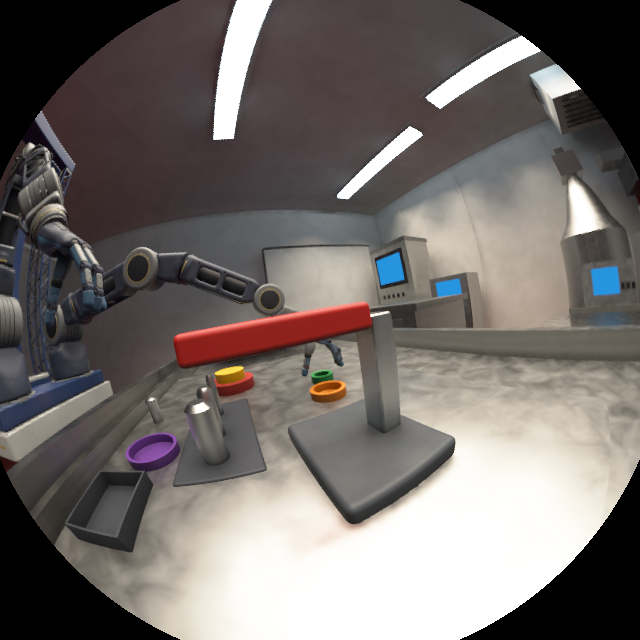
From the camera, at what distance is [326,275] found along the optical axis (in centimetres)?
392.0

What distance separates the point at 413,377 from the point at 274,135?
2.744 m

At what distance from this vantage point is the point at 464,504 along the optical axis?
3.81 inches

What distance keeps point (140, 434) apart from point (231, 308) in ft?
11.014

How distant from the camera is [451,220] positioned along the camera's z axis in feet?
9.414

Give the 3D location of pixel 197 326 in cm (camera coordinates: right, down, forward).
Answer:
(-207.0, 11.0, 314.2)

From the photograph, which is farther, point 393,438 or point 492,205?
point 492,205

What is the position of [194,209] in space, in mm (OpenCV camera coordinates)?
(-2184, -1923, 2855)

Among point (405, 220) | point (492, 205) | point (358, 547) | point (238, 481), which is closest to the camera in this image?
point (358, 547)

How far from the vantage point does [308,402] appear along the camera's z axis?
1.318 ft

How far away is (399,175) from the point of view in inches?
114.31

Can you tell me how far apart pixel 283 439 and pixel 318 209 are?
178.46 inches

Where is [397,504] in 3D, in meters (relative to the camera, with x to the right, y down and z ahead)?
(0.068, 0.163, 0.126)

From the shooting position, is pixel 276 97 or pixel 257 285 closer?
pixel 257 285

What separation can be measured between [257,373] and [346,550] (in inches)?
25.72

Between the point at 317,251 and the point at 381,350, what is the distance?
3888 mm

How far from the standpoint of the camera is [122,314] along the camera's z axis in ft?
8.341

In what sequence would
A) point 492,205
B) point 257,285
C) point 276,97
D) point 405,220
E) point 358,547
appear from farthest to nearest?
point 405,220 > point 492,205 > point 276,97 > point 257,285 > point 358,547

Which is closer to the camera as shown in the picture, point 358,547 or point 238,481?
point 358,547

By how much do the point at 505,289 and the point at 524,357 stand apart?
2.943m

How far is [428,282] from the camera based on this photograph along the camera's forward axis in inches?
126.79

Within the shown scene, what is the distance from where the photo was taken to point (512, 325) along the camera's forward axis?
2233 millimetres

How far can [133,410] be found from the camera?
0.310 m
